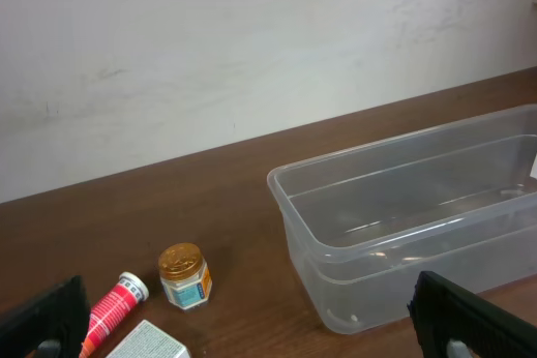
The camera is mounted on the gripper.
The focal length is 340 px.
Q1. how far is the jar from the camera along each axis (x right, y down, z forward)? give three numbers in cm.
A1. -6.3, 8.0, 29.5

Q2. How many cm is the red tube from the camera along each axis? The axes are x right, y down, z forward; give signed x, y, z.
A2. -11.4, 11.0, 30.8

